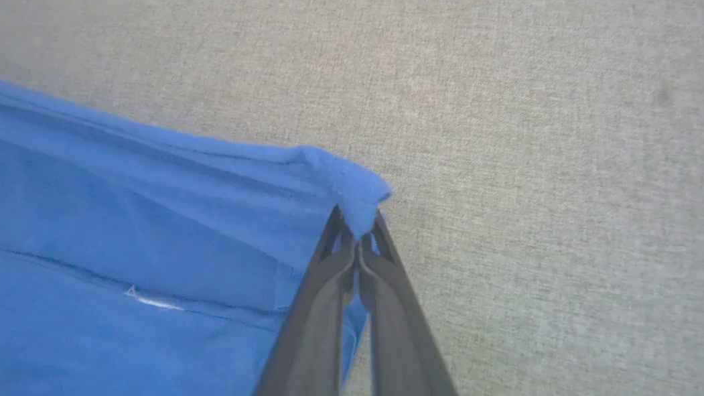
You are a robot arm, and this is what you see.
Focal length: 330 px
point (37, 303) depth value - 173 mm
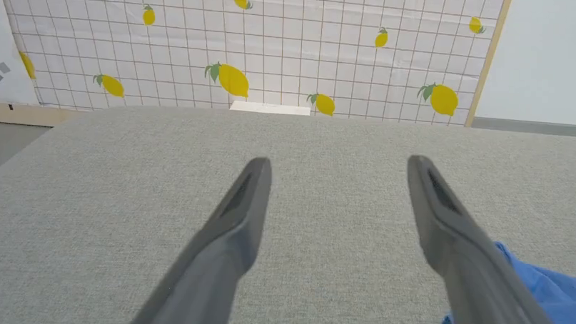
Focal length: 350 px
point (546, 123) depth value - 1044 mm
